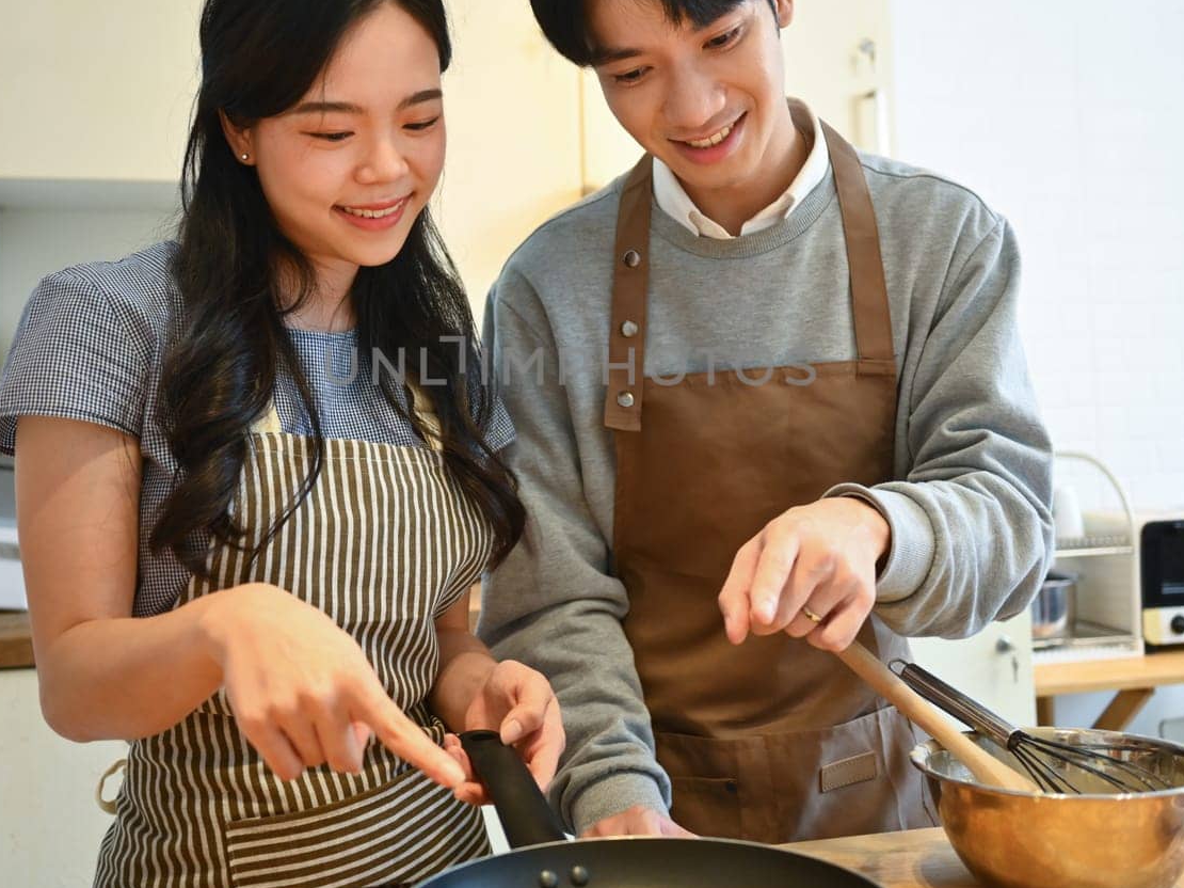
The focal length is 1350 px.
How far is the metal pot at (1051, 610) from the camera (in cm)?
288.9
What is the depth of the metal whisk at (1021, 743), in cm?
93.0
